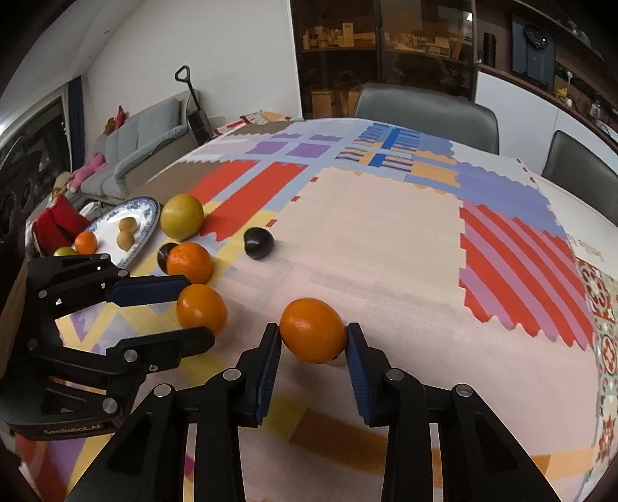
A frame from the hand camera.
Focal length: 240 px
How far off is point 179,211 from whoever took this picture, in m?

0.21 metres

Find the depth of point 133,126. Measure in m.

1.73 metres

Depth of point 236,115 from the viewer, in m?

1.53 metres

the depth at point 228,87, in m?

1.35 metres

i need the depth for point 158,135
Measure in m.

1.62 metres

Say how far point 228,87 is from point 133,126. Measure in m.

1.42 metres

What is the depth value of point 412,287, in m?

0.17 metres

